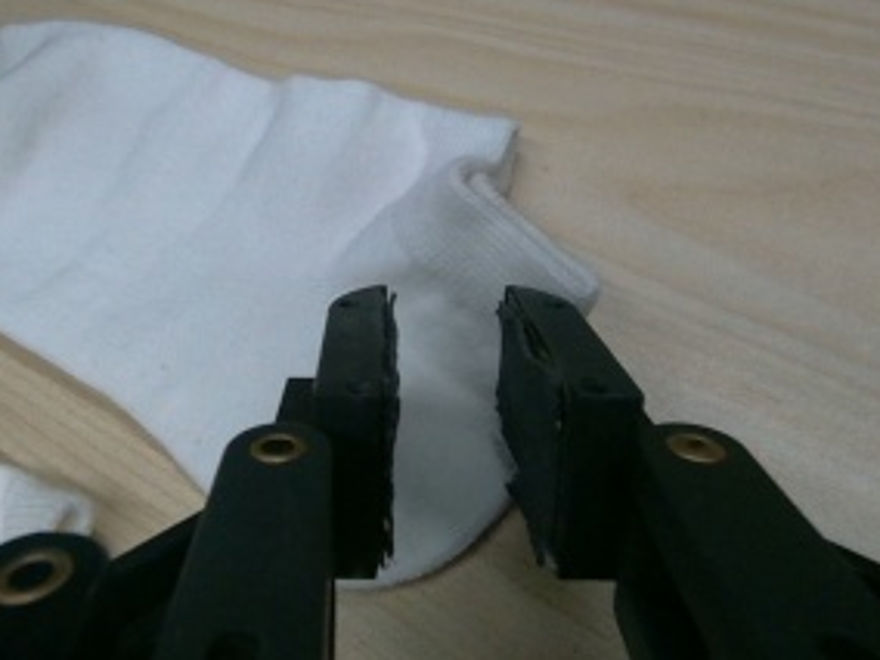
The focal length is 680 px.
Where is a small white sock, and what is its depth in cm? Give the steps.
Location: (144, 199)
Edge pixels: (137, 418), (316, 82)
Size in the image = sqrt((316 - 137)**2 + (418 - 82)**2) = 381 px
Physical size ~ 7.9 cm
Distance from the camera = focal length * physical size / size in the image = 680 * 7.9 / 381 = 14.1 cm
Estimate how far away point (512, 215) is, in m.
0.109
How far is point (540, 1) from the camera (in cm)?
16.0
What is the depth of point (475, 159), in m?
0.119
